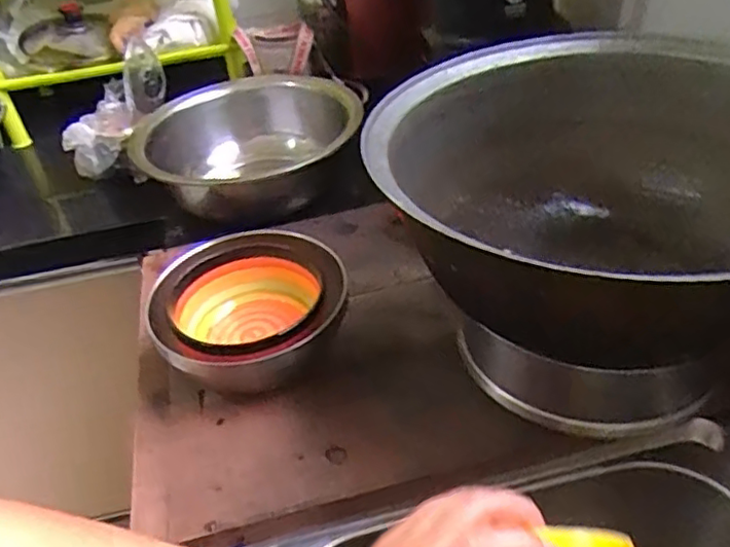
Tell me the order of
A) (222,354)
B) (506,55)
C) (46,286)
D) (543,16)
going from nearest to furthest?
(222,354), (506,55), (543,16), (46,286)

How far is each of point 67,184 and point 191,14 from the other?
15.71 inches

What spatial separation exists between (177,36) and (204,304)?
65.2cm

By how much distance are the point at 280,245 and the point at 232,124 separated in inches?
14.77

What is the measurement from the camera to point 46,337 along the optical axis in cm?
99.6

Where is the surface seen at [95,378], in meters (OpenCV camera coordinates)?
(-0.444, 0.173, 1.056)

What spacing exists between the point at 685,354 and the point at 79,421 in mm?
988

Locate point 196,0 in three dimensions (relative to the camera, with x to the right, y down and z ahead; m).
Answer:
(-0.285, -0.463, 1.087)

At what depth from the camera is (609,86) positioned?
1.937ft

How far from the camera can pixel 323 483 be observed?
0.499 m

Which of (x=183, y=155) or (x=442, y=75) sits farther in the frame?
(x=183, y=155)

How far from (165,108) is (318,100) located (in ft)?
0.733

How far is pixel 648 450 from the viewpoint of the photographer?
0.533 metres

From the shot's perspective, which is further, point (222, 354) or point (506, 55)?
point (506, 55)

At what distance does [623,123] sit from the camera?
0.591m

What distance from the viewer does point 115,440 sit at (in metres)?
1.113

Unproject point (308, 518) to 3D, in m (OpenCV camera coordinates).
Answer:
(-0.043, 0.187, 0.488)

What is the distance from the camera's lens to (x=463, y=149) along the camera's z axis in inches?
23.47

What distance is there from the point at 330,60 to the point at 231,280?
1.987ft

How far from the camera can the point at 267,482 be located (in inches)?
19.86

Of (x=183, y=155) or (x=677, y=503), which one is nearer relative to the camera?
(x=677, y=503)

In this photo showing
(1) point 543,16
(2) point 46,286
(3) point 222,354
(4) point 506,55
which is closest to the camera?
(3) point 222,354

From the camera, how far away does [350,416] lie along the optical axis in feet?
1.800
